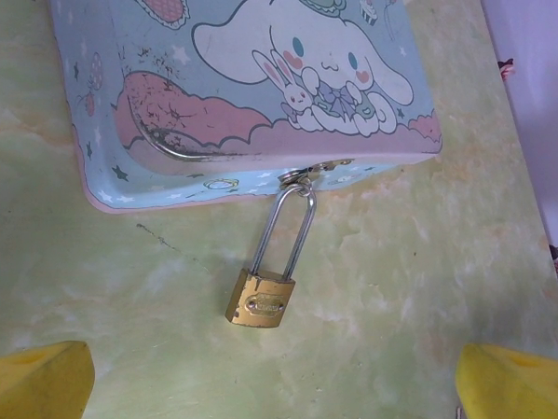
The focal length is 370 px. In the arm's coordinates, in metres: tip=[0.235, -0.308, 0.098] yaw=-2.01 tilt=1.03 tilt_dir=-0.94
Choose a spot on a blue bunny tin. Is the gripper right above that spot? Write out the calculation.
Blue bunny tin: pixel (251, 93)
Going straight down, the gripper lands at: (152, 341)
Error right in the image ~ -0.006 m, ignoring height (the point only appears right of the landing spot because of the viewpoint)
Error up in the image ~ 0.078 m
Image right, in the arm's axes = (cos(yaw), sin(yaw)) = (cos(-2.01), sin(-2.01)) = (-0.425, -0.905)
Image up, in the arm's axes = (-sin(yaw), cos(yaw)) = (0.905, -0.425)
Move = error right * image right + error up * image up = -0.006 * (-0.425, -0.905) + 0.078 * (0.905, -0.425) = (0.073, -0.028) m
New position = tip + move = (0.235, -0.308) + (0.073, -0.028) = (0.308, -0.336) m
Distance to move = sqrt(0.073**2 + (-0.028)**2) = 0.078 m
Lined up (within 0.02 m)? 0.078 >= 0.02, so no
